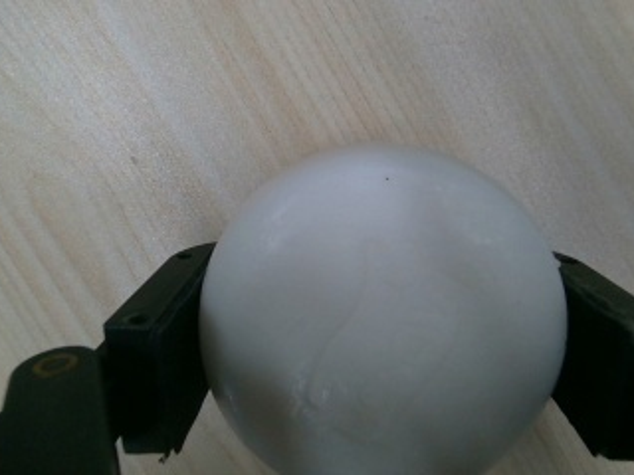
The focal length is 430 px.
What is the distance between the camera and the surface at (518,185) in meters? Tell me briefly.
0.101 m from the camera.
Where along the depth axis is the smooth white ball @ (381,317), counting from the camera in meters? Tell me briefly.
0.066 m, roughly.
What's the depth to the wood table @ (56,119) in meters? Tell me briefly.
It's 0.103 m away.
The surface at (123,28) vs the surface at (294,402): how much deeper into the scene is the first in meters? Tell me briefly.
Roughly 0.030 m farther from the camera.
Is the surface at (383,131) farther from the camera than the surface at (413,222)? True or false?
true
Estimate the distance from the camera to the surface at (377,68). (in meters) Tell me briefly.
It's roughly 0.099 m from the lens.
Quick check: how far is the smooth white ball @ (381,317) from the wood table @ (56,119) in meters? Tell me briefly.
Approximately 0.090 m.
